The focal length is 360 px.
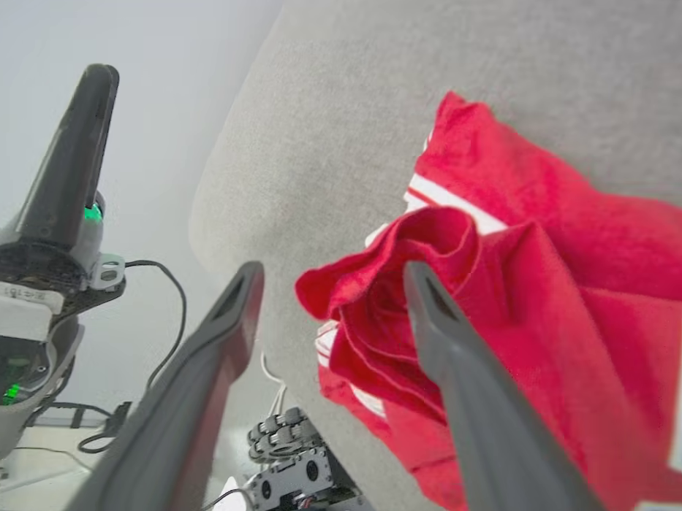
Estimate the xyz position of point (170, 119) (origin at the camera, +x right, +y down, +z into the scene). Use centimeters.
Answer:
(-31.1, -25.0, 64.0)

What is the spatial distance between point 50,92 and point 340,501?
757 millimetres

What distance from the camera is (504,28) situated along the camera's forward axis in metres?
0.21

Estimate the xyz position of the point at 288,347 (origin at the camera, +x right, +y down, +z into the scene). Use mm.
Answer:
(-41, 71, 277)

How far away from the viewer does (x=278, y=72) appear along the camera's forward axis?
1.355ft

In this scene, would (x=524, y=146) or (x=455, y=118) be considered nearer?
(x=524, y=146)

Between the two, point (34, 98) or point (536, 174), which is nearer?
point (536, 174)

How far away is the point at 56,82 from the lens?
550 millimetres

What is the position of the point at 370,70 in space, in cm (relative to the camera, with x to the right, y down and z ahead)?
(2.4, -14.7, 28.3)

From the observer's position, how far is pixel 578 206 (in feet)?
0.45

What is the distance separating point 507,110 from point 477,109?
0.052 ft

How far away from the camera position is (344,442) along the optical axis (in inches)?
8.89

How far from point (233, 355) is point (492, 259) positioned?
10.3cm

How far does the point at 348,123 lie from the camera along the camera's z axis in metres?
0.28

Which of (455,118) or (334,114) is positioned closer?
(455,118)

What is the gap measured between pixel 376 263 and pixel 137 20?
66.3 cm

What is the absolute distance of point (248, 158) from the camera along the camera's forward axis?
1.335ft

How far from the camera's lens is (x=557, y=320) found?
12.7 centimetres

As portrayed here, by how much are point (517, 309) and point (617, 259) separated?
0.122 feet

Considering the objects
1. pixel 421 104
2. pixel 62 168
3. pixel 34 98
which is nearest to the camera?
pixel 62 168

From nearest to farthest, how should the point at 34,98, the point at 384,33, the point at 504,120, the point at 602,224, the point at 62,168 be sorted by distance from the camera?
the point at 602,224 < the point at 62,168 < the point at 504,120 < the point at 384,33 < the point at 34,98

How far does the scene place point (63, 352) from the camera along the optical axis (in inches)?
7.79

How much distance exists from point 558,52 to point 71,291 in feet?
0.88
